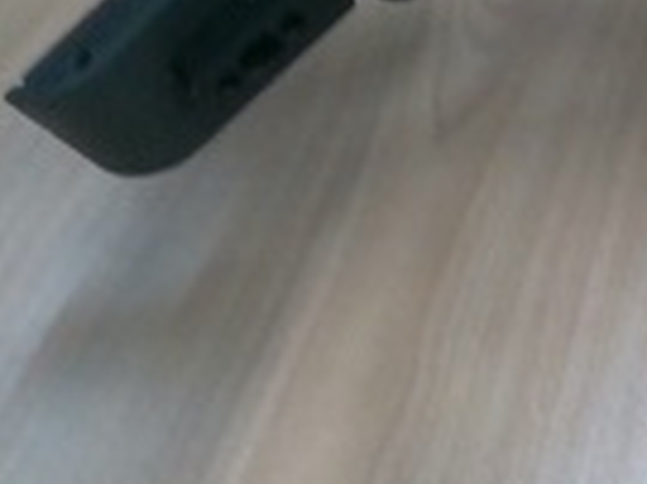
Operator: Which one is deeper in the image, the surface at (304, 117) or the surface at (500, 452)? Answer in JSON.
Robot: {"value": "surface at (304, 117)"}
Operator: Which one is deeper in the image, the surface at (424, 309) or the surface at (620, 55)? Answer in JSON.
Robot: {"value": "surface at (620, 55)"}
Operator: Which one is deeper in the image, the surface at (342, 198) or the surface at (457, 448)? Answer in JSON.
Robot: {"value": "surface at (342, 198)"}
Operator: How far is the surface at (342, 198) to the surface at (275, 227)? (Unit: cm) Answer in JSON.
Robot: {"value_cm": 1.7}
